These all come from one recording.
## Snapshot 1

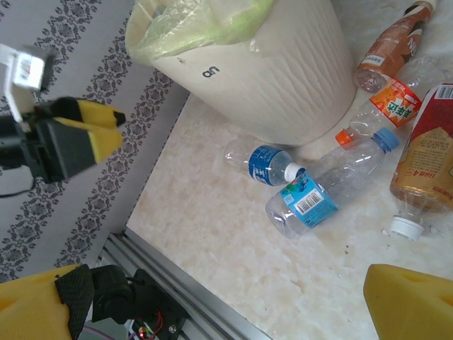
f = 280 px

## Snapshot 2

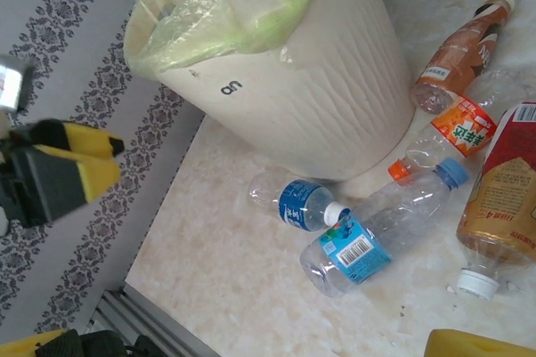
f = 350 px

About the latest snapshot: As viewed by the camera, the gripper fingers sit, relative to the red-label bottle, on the left.
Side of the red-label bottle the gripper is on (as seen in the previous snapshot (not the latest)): left
